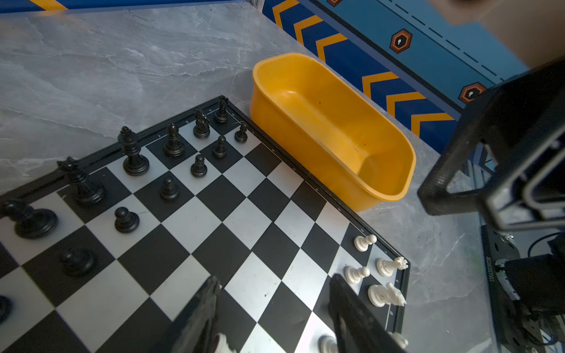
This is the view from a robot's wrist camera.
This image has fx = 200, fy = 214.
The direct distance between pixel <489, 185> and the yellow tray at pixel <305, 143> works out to 17.2cm.
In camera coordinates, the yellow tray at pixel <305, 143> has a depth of 24.0cm.
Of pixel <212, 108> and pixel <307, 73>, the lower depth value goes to pixel <212, 108>.
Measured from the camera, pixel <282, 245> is 19.5cm away.
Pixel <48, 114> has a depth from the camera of 20.2cm.
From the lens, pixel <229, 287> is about 16.1cm away.
